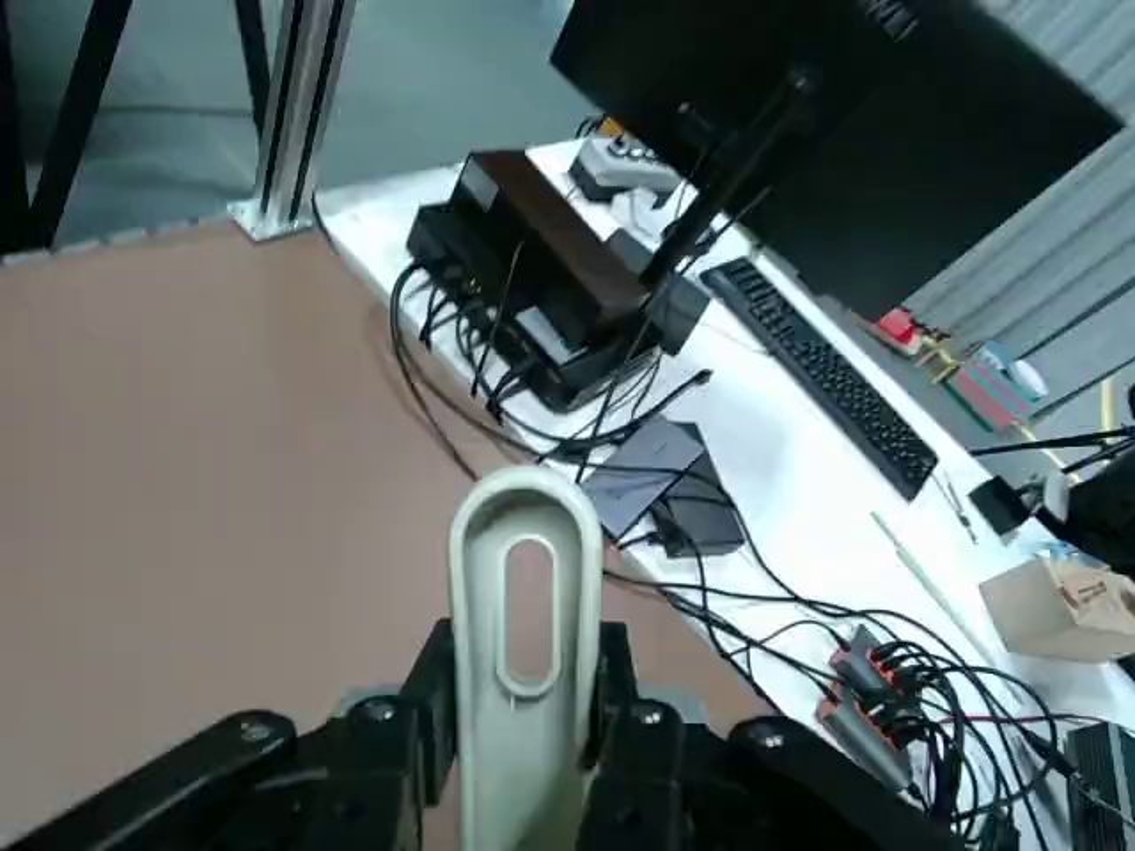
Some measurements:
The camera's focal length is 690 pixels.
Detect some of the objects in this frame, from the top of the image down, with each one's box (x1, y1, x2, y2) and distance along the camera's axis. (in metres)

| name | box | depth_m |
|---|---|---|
| black computer monitor | [552, 0, 1123, 319] | 0.694 |
| black keyboard | [701, 259, 936, 500] | 0.999 |
| cardboard box | [981, 557, 1135, 663] | 0.827 |

